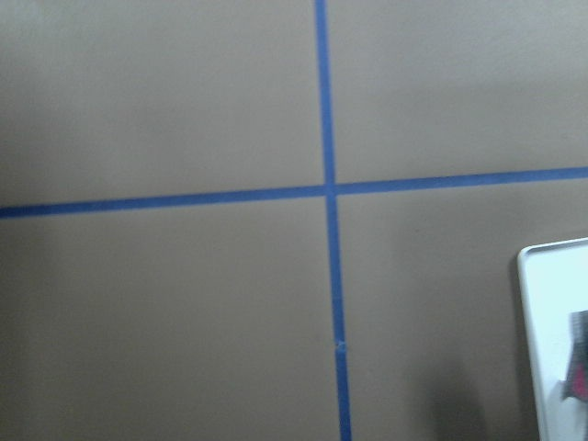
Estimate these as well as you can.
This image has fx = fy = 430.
Let me know the depth of the spot at (501, 66). Round it.
~37 cm
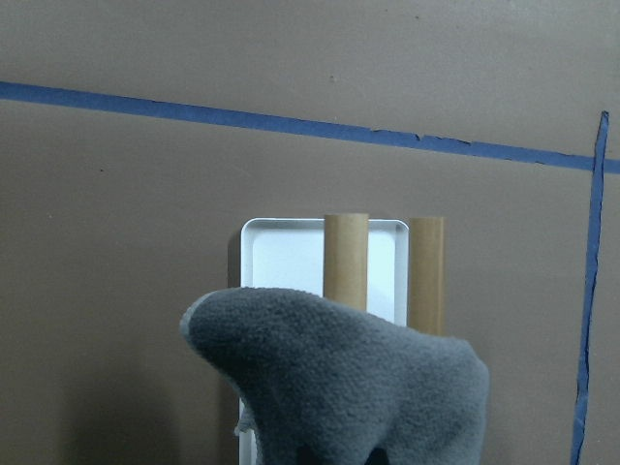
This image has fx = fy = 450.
Let me know the depth of the spot at (568, 64). Round it.
~31 cm
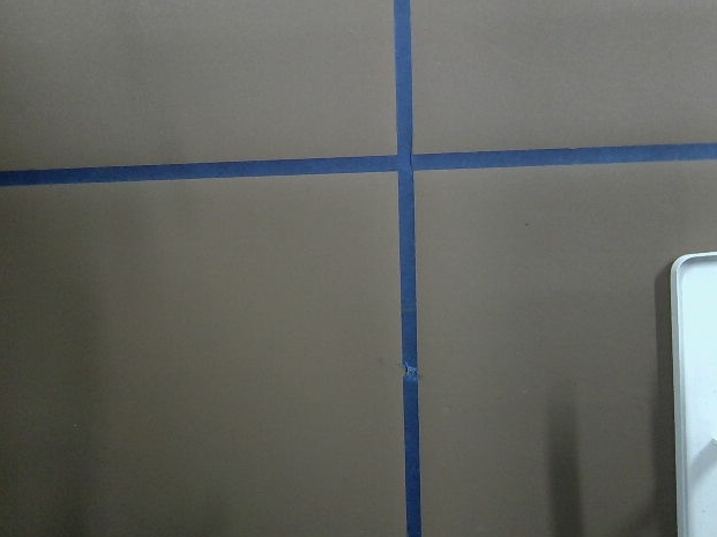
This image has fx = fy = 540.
Let me know the depth of the spot at (27, 165). Round it.
~36 cm
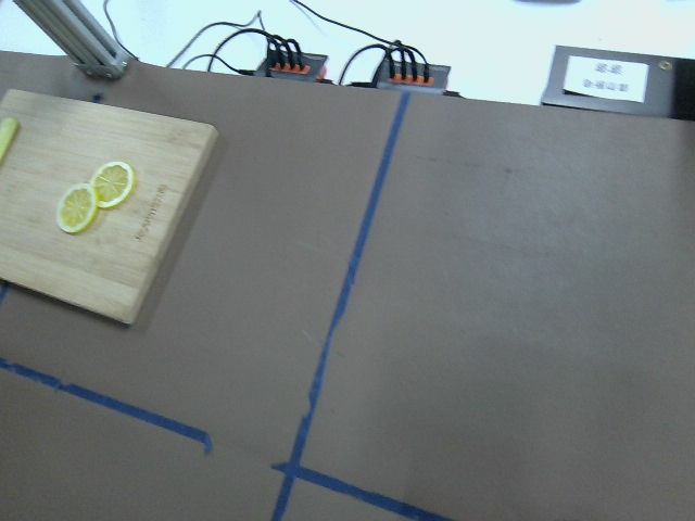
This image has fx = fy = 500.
Let me know the depth of the spot at (506, 385). Round it.
~43 cm
